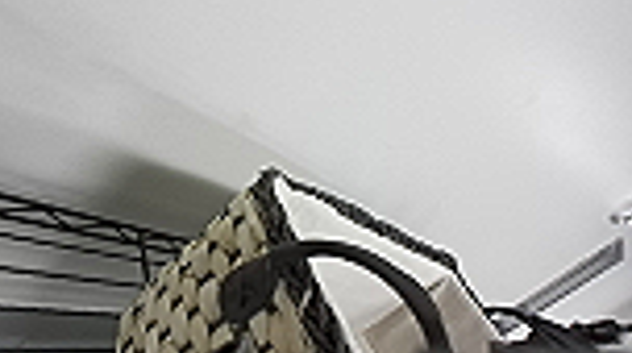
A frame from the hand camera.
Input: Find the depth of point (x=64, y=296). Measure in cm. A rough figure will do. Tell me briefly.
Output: The camera is separated from point (x=64, y=296) by 46 centimetres.
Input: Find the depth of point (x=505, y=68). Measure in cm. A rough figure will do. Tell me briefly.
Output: The camera is separated from point (x=505, y=68) by 54 centimetres.
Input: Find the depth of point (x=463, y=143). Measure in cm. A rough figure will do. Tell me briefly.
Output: The camera is separated from point (x=463, y=143) by 62 centimetres.
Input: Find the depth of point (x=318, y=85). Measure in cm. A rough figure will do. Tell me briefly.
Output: The camera is separated from point (x=318, y=85) by 43 centimetres.
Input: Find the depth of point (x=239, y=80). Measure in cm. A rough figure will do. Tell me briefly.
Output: The camera is separated from point (x=239, y=80) by 39 centimetres.
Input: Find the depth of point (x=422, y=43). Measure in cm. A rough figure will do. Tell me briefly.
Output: The camera is separated from point (x=422, y=43) by 45 centimetres.
